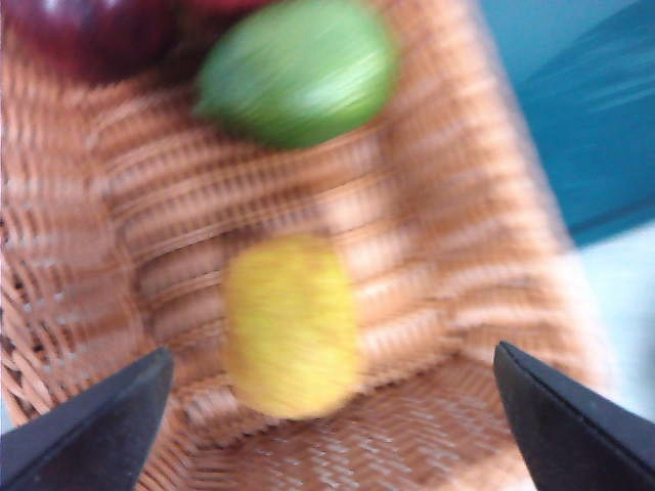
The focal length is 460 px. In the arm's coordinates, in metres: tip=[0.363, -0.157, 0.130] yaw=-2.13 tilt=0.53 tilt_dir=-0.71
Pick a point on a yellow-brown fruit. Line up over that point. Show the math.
Yellow-brown fruit: at (292, 327)
Spot straight below the gripper: (326, 347)
Error right in the image: about -0.013 m
Error up in the image: about 0.007 m
Image right, in the arm's axes = (cos(yaw), sin(yaw)) = (cos(-2.13), sin(-2.13)) = (-0.531, -0.848)
Image up, in the arm's axes = (-sin(yaw), cos(yaw)) = (0.848, -0.531)
Move = error right * image right + error up * image up = -0.013 * (-0.531, -0.848) + 0.007 * (0.848, -0.531) = (0.013, 0.007) m
Target = tip + move = (0.363, -0.157) + (0.013, 0.007) = (0.376, -0.150) m
Length of the move = sqrt(0.013^2 + 0.007^2) = 0.015 m
Lined up already (within 0.02 m)? 0.015 < 0.02, so yes
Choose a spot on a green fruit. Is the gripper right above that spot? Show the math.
Green fruit: at (298, 72)
Spot straight below the gripper: (326, 347)
Error right in the image: about -0.011 m
Error up in the image: about 0.105 m
Image right, in the arm's axes = (cos(yaw), sin(yaw)) = (cos(-2.13), sin(-2.13)) = (-0.531, -0.848)
Image up, in the arm's axes = (-sin(yaw), cos(yaw)) = (0.848, -0.531)
Move = error right * image right + error up * image up = -0.011 * (-0.531, -0.848) + 0.105 * (0.848, -0.531) = (0.095, -0.046) m
Target = tip + move = (0.363, -0.157) + (0.095, -0.046) = (0.458, -0.203) m
Length of the move = sqrt(0.095^2 + (-0.046)^2) = 0.106 m
Lined up (within 0.02 m)? 0.106 >= 0.02, so no
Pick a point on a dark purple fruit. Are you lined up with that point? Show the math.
Dark purple fruit: at (93, 35)
Spot straight below the gripper: (326, 347)
Error right in the image: about -0.087 m
Error up in the image: about 0.114 m
Image right, in the arm's axes = (cos(yaw), sin(yaw)) = (cos(-2.13), sin(-2.13)) = (-0.531, -0.848)
Image up, in the arm's axes = (-sin(yaw), cos(yaw)) = (0.848, -0.531)
Move = error right * image right + error up * image up = -0.087 * (-0.531, -0.848) + 0.114 * (0.848, -0.531) = (0.143, 0.013) m
Target = tip + move = (0.363, -0.157) + (0.143, 0.013) = (0.506, -0.144) m
Length of the move = sqrt(0.143^2 + 0.013^2) = 0.144 m
Lined up (within 0.02 m)? 0.144 >= 0.02, so no
